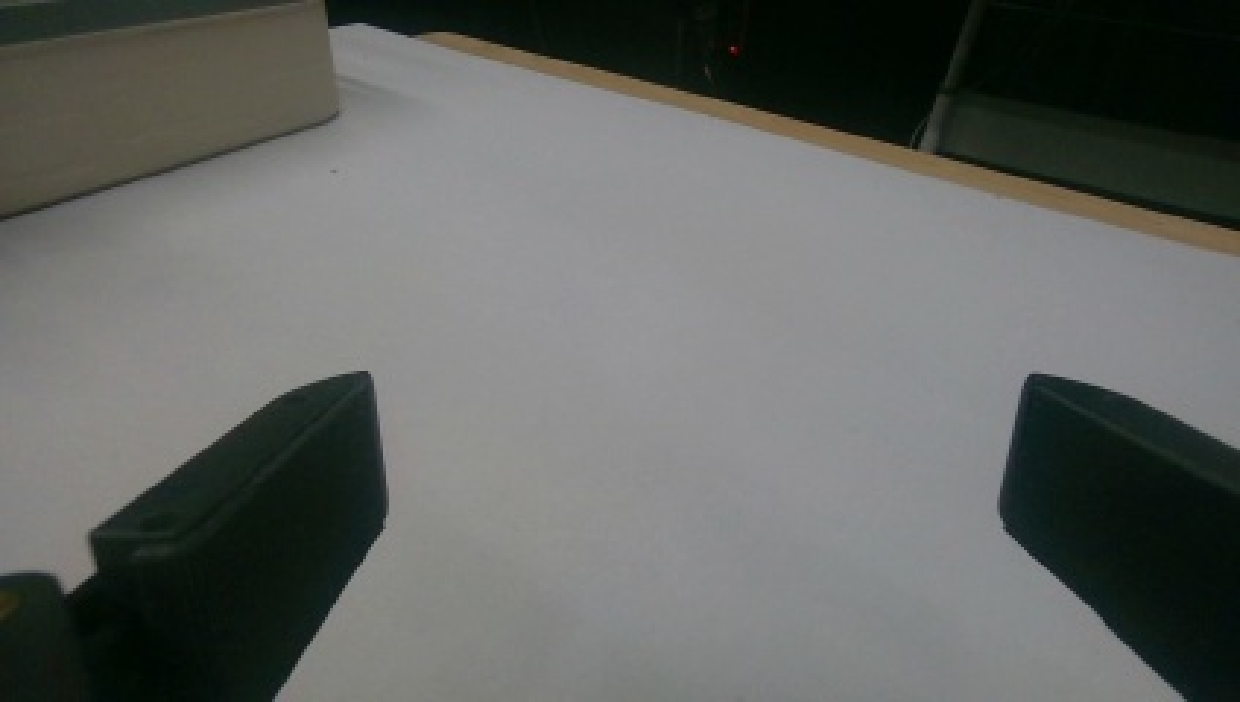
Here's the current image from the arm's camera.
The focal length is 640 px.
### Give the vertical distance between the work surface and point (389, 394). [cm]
0.0 cm.

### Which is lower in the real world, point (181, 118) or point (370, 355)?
Point (370, 355).

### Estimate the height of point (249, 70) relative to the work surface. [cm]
4.4 cm.

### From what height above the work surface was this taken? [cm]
15.6 cm.

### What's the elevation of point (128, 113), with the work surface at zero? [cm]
3.6 cm.

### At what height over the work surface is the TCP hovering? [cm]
8.2 cm.

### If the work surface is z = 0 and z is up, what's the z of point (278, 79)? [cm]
3.6 cm.

